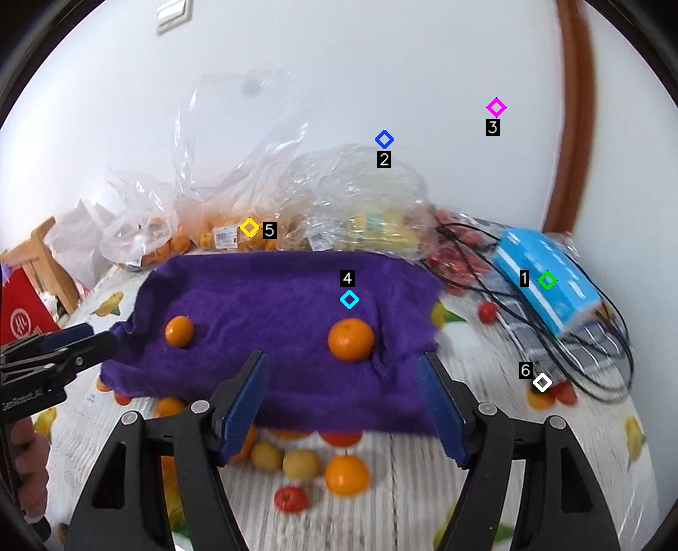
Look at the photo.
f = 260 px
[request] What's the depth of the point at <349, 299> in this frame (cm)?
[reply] Roughly 31.1 cm.
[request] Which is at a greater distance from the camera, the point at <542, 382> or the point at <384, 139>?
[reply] The point at <384, 139>.
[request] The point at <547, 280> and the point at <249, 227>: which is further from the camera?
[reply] The point at <249, 227>.
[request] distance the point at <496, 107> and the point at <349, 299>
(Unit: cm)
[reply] Roughly 44.4 cm.
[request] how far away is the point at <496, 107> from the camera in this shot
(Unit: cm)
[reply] Roughly 33.4 cm.
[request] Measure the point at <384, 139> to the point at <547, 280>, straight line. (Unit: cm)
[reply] Roughly 34.5 cm.
